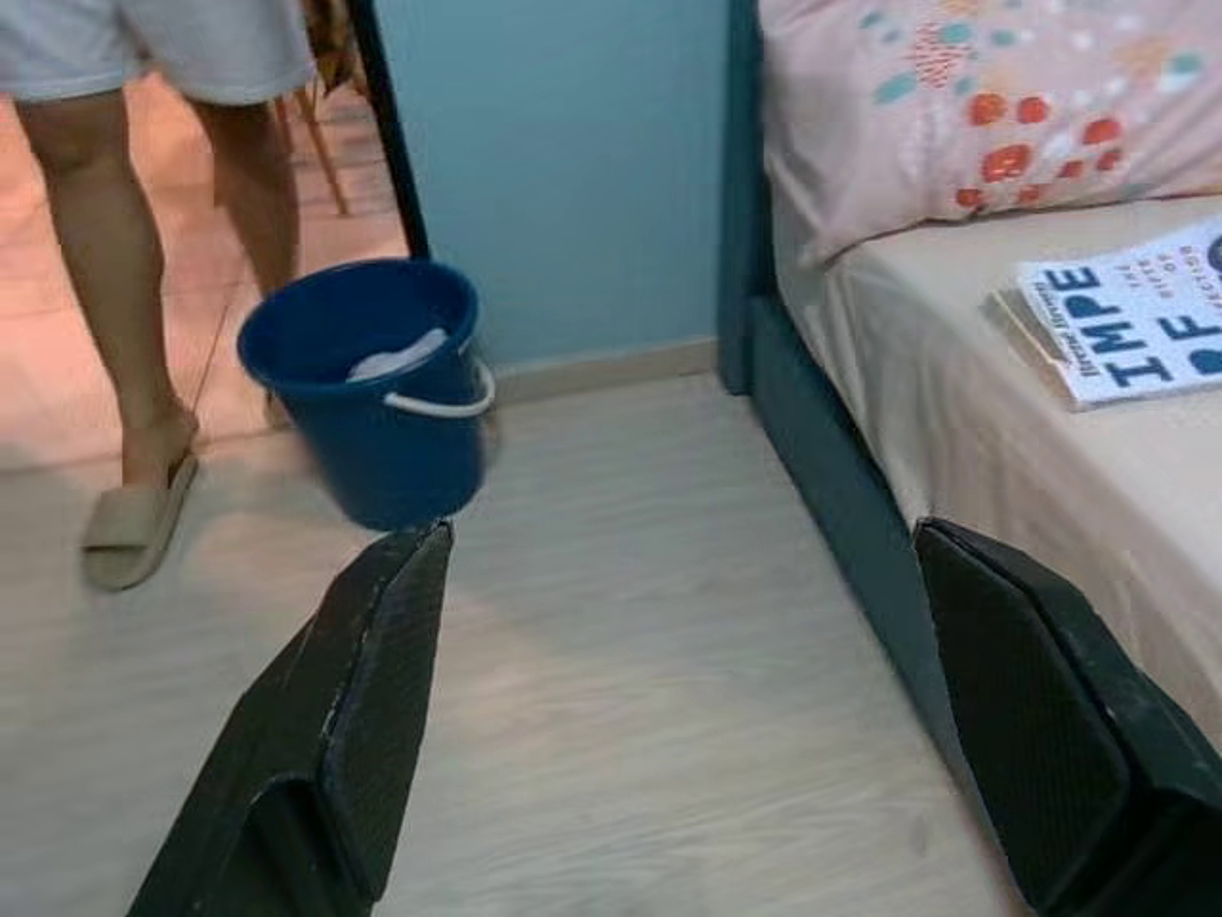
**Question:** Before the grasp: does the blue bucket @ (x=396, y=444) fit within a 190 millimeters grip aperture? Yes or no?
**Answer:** No.

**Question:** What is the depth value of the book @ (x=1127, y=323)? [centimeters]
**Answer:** It's about 55.7 centimeters away.

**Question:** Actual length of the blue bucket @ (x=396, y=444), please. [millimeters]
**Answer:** Roughly 356 millimeters at its longest.

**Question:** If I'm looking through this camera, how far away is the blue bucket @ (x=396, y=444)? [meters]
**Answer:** The camera is 0.933 meters from the blue bucket @ (x=396, y=444).

